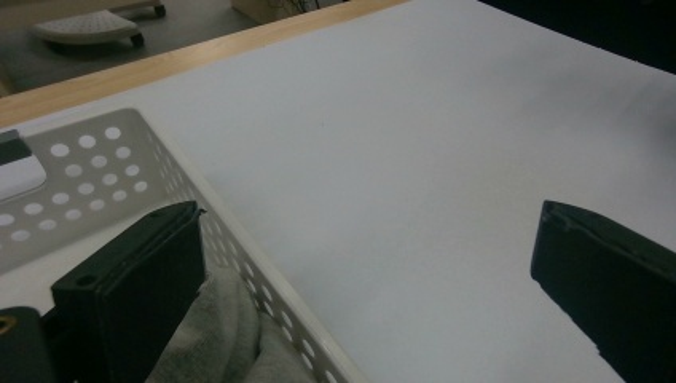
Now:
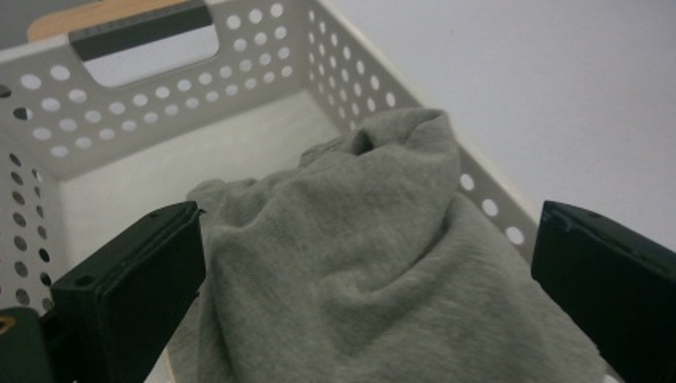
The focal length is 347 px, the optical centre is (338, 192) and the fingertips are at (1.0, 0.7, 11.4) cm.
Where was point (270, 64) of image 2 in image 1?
[117, 183]
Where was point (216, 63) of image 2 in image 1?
[44, 191]
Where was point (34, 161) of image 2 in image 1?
out of view
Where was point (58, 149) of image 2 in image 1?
out of view
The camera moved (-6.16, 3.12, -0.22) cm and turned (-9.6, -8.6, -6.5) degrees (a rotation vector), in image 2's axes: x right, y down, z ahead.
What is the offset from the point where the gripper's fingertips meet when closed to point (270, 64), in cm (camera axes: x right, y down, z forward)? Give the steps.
Same point in image 1: (117, 183)
Lens distortion: small
Without the rotation = (117, 183) rotated by (9.6, 8.6, 6.5) degrees = (186, 106)
Parallax in x = 186 - 270 = -84 px
Pixels from centre = 186 - 338 = -152 px
Depth = (focal length * move right - pixels from centre * move ahead) / parallax = (347 * (-6.16) - (-152) * (-0.22)) / (-84) = (-2137.52 - 33.44) / (-84) = -2170.96 / (-84) = 25.8 cm
Right of the camera = (x - centre x) * depth / focal length = (270 - 338) * 25.8 / 347 = -5.1 cm
Down from the camera = (y - centre y) * depth / focal length = (64 - 192) * 25.8 / 347 = -9.5 cm
Offset = (right, down, depth) - fingertips = (-5.1, -9.5, 25.8) - (1.0, 0.7, 11.4) = (-6.1, -10.2, 14.4) cm
Is that point where the fingertips would close? no
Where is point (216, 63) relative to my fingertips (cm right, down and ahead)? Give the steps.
Same point in image 1: (44, 191)
Lens distortion: small
Without the rotation = (44, 191) rotated by (9.6, 8.6, 6.5) degrees = (124, 108)
Parallax in x = 124 - 216 = -92 px
Pixels from centre = 124 - 338 = -214 px
Depth = (focal length * move right - pixels from centre * move ahead) / parallax = (347 * (-6.16) - (-214) * (-0.22)) / (-92) = (-2137.52 - 47.08) / (-92) = -2184.6 / (-92) = 23.7 cm
Right of the camera = (x - centre x) * depth / focal length = (216 - 338) * 23.7 / 347 = -8.3 cm
Down from the camera = (y - centre y) * depth / focal length = (63 - 192) * 23.7 / 347 = -8.8 cm
Offset = (right, down, depth) - fingertips = (-8.3, -8.8, 23.7) - (1.0, 0.7, 11.4) = (-9.3, -9.5, 12.3) cm
Is that point where the fingertips would close? no
